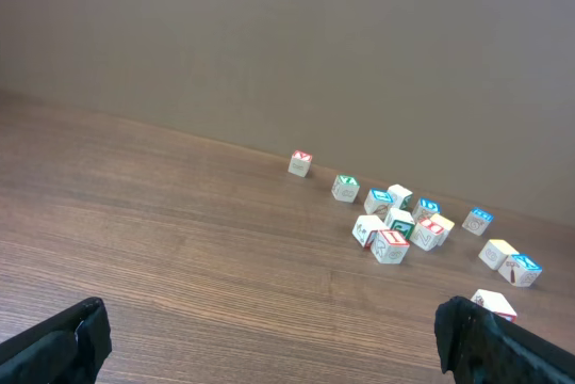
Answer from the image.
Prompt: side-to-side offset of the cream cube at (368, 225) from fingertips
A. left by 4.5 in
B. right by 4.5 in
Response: B

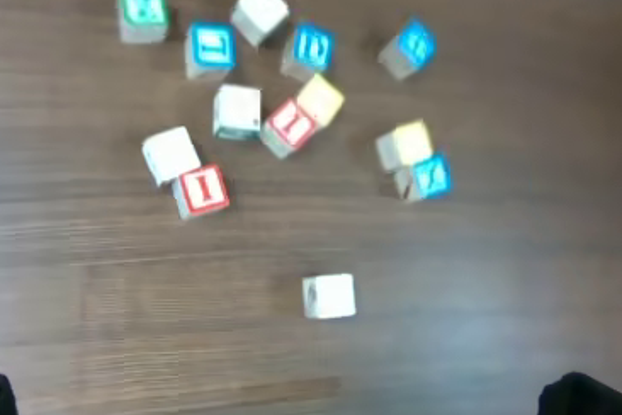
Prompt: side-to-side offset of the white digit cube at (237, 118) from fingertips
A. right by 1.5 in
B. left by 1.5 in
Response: B

